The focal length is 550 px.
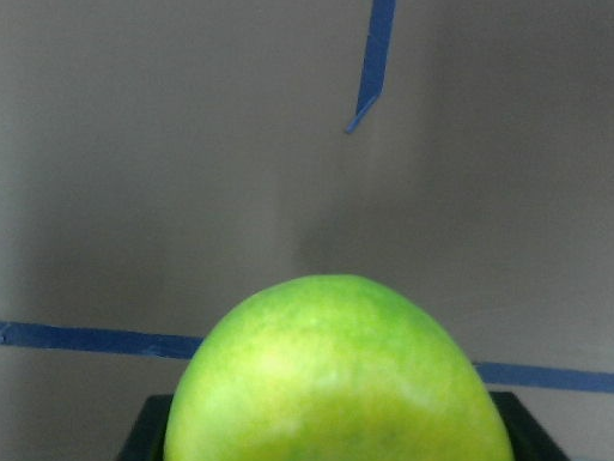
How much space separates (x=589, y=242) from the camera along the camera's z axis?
259mm

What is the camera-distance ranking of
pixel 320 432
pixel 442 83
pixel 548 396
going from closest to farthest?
pixel 320 432, pixel 442 83, pixel 548 396

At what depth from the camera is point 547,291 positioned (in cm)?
25.9

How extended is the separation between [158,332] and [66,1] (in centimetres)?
13.8

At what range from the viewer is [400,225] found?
0.244 metres

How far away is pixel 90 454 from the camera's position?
0.773 feet

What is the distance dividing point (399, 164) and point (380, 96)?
0.030 meters

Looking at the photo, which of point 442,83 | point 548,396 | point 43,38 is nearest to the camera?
point 43,38

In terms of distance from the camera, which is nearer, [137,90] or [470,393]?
[470,393]

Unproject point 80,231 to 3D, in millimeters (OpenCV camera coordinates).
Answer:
(-92, 0, 223)

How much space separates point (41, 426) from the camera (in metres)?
0.231

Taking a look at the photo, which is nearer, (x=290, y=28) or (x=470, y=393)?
(x=470, y=393)

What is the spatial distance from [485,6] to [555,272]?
0.122m

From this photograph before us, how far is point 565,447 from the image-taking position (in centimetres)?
27.0

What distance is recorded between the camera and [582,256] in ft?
0.851

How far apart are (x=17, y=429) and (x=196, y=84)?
0.531ft

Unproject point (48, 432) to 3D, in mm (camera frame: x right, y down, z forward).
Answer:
(-109, 85, 232)

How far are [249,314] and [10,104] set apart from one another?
0.472ft

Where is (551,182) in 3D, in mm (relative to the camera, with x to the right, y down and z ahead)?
(109, -22, 252)

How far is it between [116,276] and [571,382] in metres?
0.212

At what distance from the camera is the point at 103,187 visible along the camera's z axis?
0.730ft

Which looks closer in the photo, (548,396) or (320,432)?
(320,432)

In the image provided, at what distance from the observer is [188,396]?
130 mm
